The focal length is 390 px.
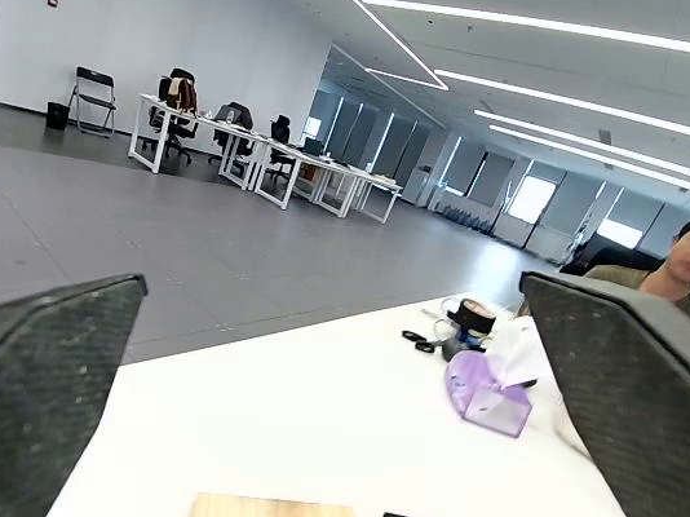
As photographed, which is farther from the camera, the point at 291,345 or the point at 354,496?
the point at 291,345

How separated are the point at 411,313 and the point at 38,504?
0.976m

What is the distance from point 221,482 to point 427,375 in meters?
0.439

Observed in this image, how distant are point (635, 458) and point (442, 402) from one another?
0.622m

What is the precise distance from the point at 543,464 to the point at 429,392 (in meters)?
0.194

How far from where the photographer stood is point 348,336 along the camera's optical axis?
72.1cm

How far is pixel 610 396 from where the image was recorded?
0.064m

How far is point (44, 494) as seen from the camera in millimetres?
62

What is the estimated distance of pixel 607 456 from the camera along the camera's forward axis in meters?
0.065

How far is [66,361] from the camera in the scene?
0.069 m

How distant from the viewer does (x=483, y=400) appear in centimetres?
61.1

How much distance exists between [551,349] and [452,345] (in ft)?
2.434

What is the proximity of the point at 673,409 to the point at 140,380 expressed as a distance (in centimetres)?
47.3

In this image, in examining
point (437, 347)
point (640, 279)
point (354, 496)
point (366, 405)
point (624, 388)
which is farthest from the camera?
point (640, 279)

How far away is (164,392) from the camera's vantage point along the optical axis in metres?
0.424

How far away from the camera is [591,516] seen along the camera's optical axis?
1.657ft

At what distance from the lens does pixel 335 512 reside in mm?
357

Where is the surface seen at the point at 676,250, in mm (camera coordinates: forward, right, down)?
(1065, 922, -23)

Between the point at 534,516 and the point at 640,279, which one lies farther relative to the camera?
the point at 640,279

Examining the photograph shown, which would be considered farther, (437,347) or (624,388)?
(437,347)

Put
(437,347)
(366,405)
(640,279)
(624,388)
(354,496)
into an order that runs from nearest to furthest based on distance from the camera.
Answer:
(624,388), (354,496), (366,405), (437,347), (640,279)

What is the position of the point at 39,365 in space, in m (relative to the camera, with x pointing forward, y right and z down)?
(0.062, -0.048, 0.017)

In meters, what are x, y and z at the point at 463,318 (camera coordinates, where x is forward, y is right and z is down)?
(0.841, 0.258, 0.131)
